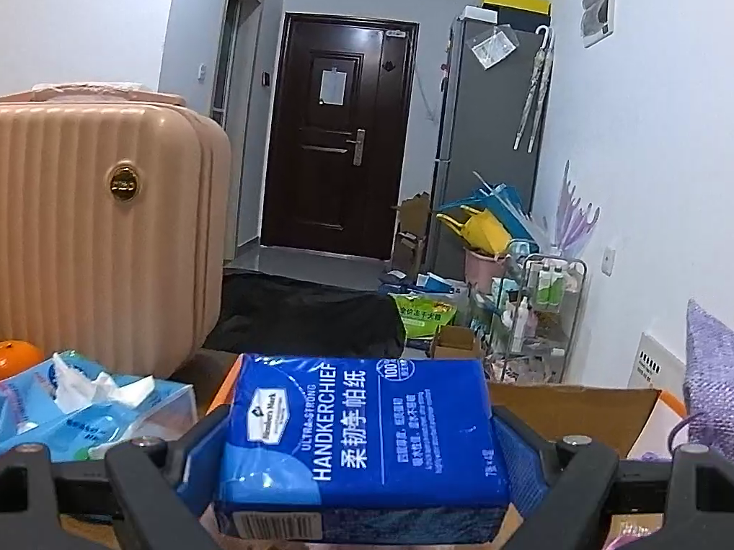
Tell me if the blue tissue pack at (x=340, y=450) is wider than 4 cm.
yep
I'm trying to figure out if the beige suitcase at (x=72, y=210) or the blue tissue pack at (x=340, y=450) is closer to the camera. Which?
the blue tissue pack
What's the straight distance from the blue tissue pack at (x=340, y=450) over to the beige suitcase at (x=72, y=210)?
34.3 cm
